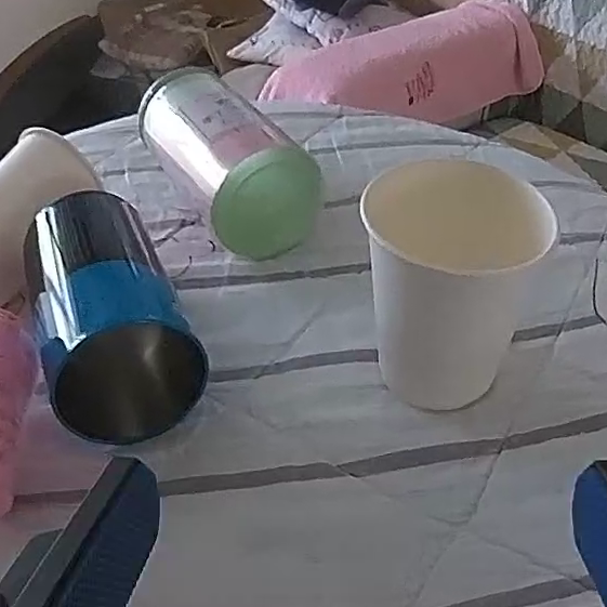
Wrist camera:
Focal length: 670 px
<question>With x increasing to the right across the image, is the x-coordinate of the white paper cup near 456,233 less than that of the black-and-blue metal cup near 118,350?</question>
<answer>No.</answer>
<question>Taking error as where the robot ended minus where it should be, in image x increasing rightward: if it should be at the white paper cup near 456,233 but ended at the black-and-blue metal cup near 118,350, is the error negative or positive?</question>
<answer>Negative.</answer>
